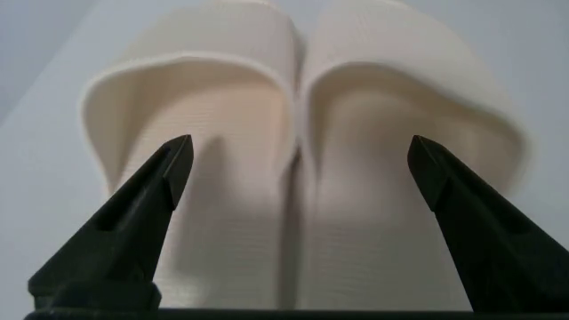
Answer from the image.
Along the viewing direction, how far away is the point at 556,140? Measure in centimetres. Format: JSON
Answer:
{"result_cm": 15.7}
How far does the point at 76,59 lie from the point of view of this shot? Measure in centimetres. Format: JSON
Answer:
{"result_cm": 19.9}
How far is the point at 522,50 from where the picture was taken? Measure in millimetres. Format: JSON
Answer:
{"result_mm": 191}
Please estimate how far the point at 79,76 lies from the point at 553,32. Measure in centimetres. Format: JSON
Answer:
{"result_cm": 32.3}
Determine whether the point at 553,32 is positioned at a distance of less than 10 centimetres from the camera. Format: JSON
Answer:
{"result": false}
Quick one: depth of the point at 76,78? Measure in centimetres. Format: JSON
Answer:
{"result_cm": 19.0}
